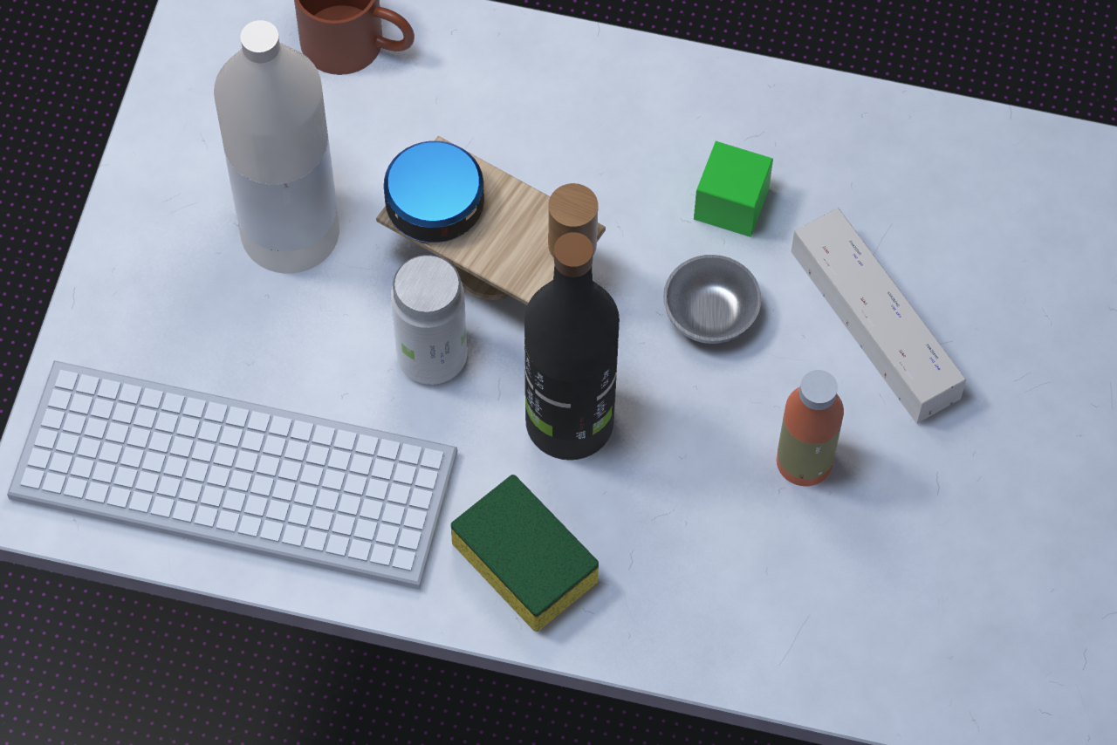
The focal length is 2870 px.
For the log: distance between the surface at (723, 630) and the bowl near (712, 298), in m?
about 0.31 m

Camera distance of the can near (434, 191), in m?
about 2.43 m

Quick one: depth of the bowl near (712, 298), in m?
about 2.51 m

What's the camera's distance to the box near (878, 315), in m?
about 2.47 m

